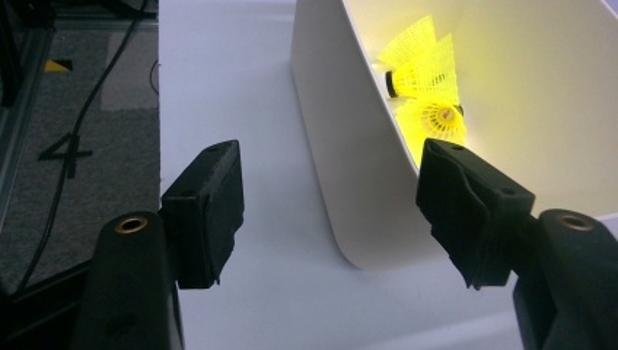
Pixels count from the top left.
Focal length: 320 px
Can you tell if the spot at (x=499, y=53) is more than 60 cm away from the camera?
no
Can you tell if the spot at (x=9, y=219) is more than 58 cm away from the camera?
yes
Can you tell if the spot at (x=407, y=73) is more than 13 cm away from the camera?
yes
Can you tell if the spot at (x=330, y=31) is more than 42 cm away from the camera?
no
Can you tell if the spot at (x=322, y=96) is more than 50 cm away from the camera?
no
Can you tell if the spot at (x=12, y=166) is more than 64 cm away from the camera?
yes
